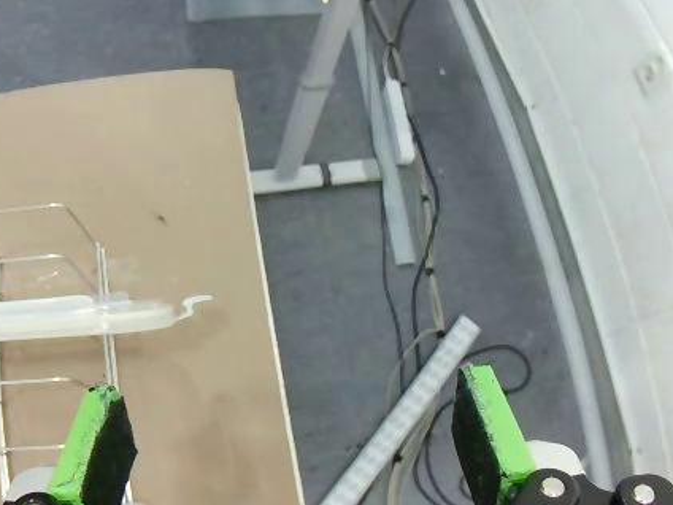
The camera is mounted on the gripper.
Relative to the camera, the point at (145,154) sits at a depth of 0.45 m.
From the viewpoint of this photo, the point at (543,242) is 1.58 m away.
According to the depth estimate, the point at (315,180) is 1.47 m from the camera.
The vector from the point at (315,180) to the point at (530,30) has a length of 0.79 m.
